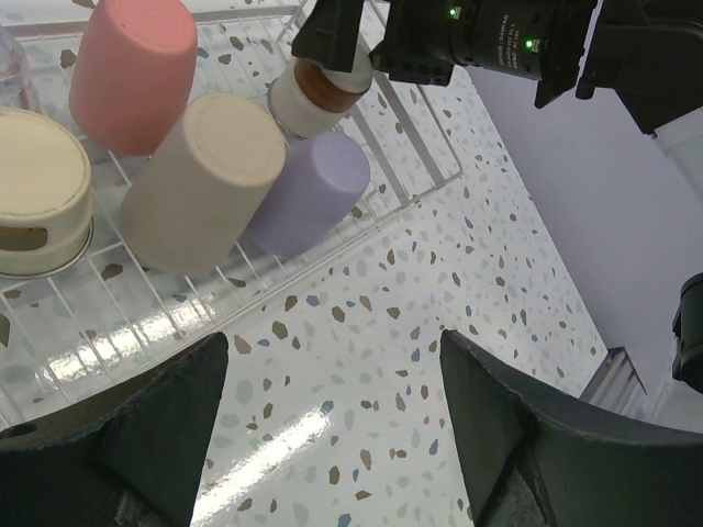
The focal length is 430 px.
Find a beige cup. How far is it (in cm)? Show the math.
Pixel: (203, 183)
Endpoints: (155, 153), (250, 217)
Span in the image = sqrt((250 - 155)**2 + (217 - 153)**2) = 115 px
Actual span ~ 6.5 cm
Depth = focal length * actual span / span in the image = 430 * 6.5 / 115 = 24.3 cm
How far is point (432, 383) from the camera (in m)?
0.50
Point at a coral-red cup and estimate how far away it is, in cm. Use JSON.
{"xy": [137, 54], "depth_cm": 25.1}
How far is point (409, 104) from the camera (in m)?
0.64
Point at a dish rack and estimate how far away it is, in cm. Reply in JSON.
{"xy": [84, 328], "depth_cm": 31.9}
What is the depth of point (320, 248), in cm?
46.9
